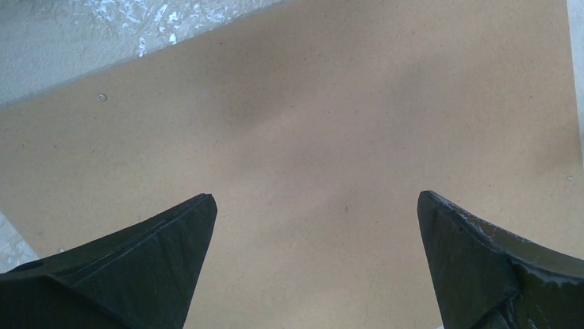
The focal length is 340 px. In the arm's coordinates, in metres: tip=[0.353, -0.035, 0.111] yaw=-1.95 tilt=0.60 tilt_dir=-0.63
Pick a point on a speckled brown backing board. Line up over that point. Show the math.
Speckled brown backing board: at (384, 90)
Spot straight below the gripper: (300, 143)
Gap right in the picture ≈ 0.060 m
Gap up in the picture ≈ 0.036 m
Picture right, in the arm's axes = (cos(yaw), sin(yaw)) = (cos(-1.95), sin(-1.95)) = (-0.370, -0.929)
Picture up, in the arm's axes = (-sin(yaw), cos(yaw)) = (0.929, -0.370)
Move = gap right × picture right + gap up × picture up = 0.060 × (-0.370, -0.929) + 0.036 × (0.929, -0.370) = (0.011, -0.069) m
Target = tip + move = (0.353, -0.035) + (0.011, -0.069) = (0.364, -0.104) m
Length of the move = √(0.011² + (-0.069)²) = 0.070 m
Lined up before the move (within 0.02 m)? 0.070 ≥ 0.02, so no
